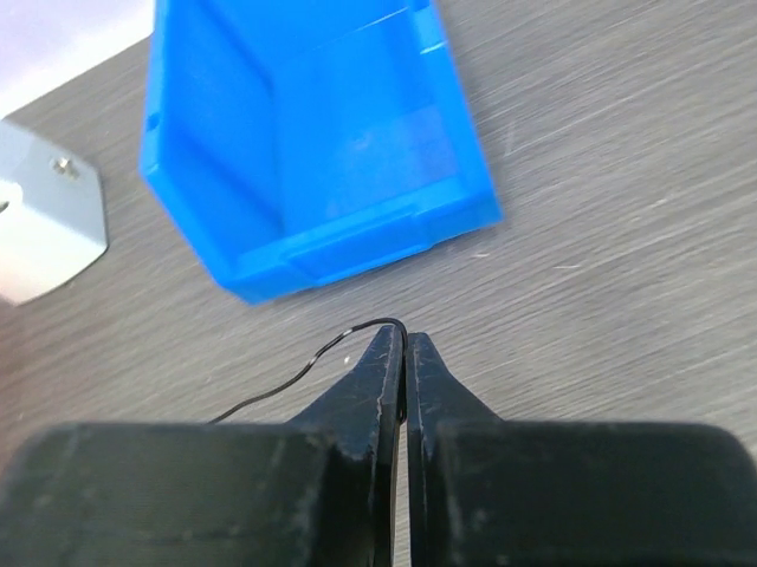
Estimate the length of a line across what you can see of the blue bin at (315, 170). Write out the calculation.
Real size ≈ 14.9 cm
Edge pixels: (143, 173), (454, 75)
Size in the image = √((454 − 143)² + (173 − 75)²) = 326 px
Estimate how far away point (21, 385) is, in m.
0.366
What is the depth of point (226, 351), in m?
0.319
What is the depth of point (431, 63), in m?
0.210
